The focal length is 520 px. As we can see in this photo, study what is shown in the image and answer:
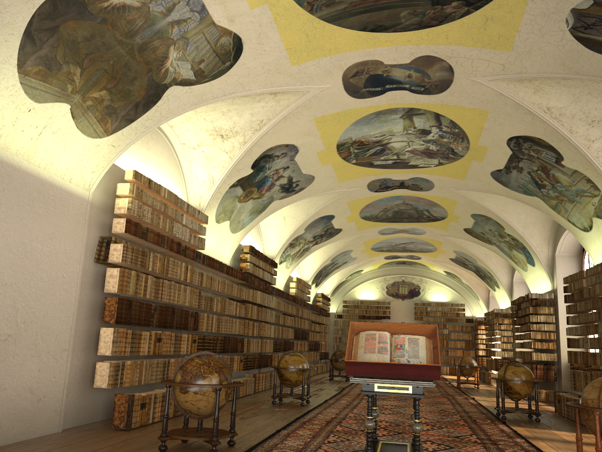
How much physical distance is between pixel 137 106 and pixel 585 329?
1188 centimetres

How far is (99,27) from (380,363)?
6.28 metres

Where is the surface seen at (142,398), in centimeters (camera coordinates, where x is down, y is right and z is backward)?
(295, -289, -952)

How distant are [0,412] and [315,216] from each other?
48.6 ft

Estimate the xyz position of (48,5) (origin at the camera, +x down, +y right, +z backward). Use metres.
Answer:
(-3.06, -3.35, -6.91)

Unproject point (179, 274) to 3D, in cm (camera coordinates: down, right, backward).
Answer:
(88, -282, -1204)

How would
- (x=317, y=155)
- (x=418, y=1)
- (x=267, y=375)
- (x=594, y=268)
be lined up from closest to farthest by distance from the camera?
(x=418, y=1) → (x=594, y=268) → (x=317, y=155) → (x=267, y=375)

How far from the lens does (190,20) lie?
336 inches

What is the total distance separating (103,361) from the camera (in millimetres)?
10179

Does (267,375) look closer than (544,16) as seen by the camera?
No

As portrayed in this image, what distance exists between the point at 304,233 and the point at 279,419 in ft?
38.3

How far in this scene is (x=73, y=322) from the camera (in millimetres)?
9095

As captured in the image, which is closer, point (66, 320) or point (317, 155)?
point (66, 320)

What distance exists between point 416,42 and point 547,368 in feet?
44.7

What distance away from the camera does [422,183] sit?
18810mm

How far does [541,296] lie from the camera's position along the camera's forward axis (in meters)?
19.1

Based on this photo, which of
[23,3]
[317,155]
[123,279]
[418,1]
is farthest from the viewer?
[317,155]

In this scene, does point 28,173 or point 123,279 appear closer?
point 28,173

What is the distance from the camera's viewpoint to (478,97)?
11862 mm

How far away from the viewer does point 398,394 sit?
700 centimetres

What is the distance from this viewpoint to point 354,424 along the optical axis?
1086 centimetres

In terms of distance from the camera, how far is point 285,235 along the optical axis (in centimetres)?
2122

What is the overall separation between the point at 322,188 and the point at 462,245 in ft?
37.2
